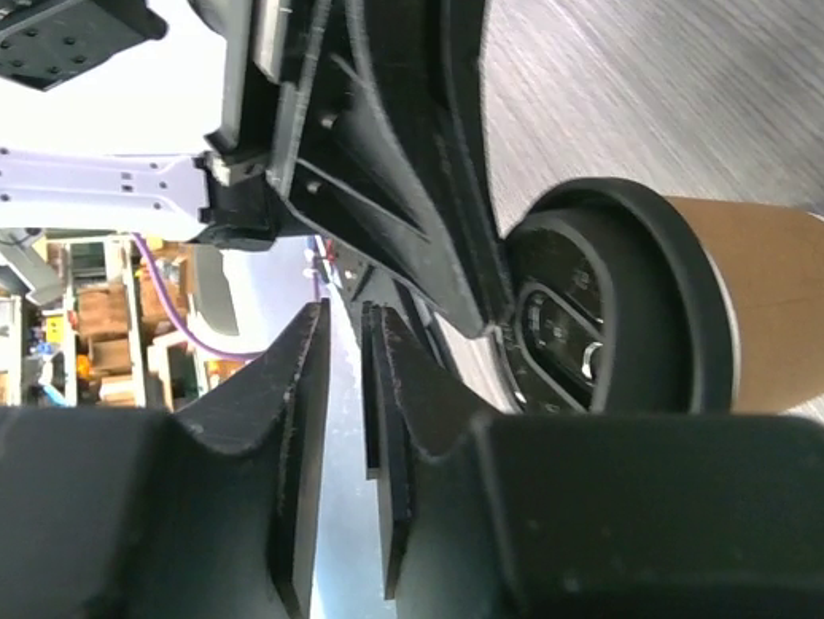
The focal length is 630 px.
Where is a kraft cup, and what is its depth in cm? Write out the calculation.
Pixel: (789, 268)
Edges: (761, 204), (820, 394)
Size in pixels = sqrt((820 - 761)^2 + (394 - 204)^2) = 199 px
Physical size: about 5.6 cm
Distance = focal length * physical size / size in pixels = 630 * 5.6 / 199 = 17.7 cm
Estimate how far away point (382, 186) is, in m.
0.192
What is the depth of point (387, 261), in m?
0.207
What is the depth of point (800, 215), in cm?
18.7
